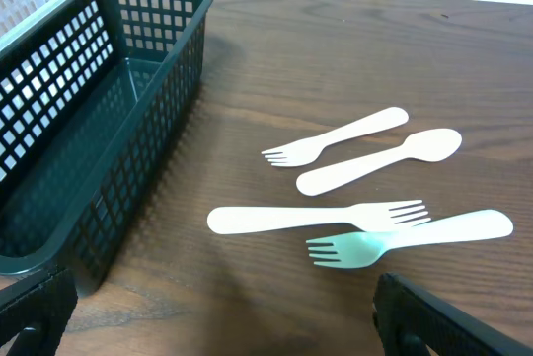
<question>Ignoring left-right and up-down, how far ahead of the fingers along the approach axis is the black basket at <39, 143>?</question>
<answer>19.0 cm</answer>
<question>need to line the fingers up with the black basket, which way, left or right?</question>
<answer>left</answer>
<question>Suppose you drive the end effector forward by 10 cm. Would you still come up short of the spoon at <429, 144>?</question>
<answer>yes</answer>
<question>would 40 cm of forward travel leave the gripper short of the white plastic fork at <298, 153></question>
<answer>no</answer>
<question>sideways offset the white plastic fork at <298, 153> vs gripper</question>
<answer>right: 6.7 cm</answer>
